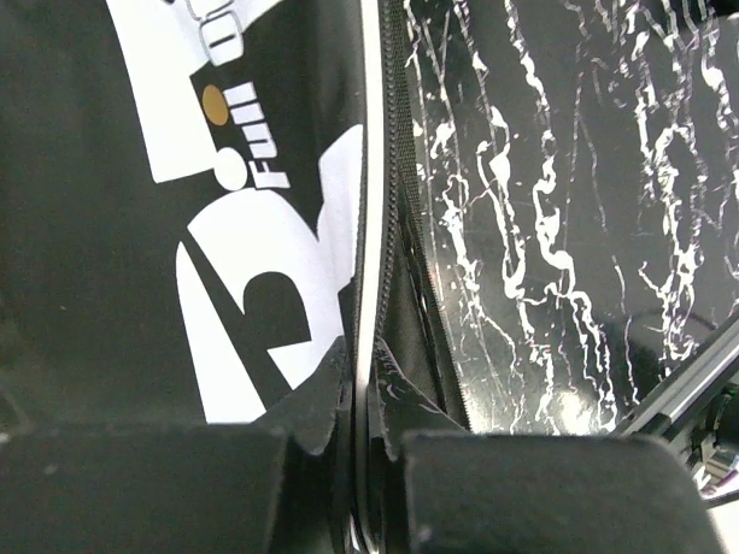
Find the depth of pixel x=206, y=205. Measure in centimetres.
Maybe 21.6 centimetres.

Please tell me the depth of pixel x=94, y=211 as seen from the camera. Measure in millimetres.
I'd say 206 millimetres.

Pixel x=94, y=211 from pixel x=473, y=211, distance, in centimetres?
Close to 20.1 centimetres.

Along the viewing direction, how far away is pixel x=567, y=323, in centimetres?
I'd estimate 34.6 centimetres.

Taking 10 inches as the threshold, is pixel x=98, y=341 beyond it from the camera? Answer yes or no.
no

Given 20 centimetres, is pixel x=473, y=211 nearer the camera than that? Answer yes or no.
no

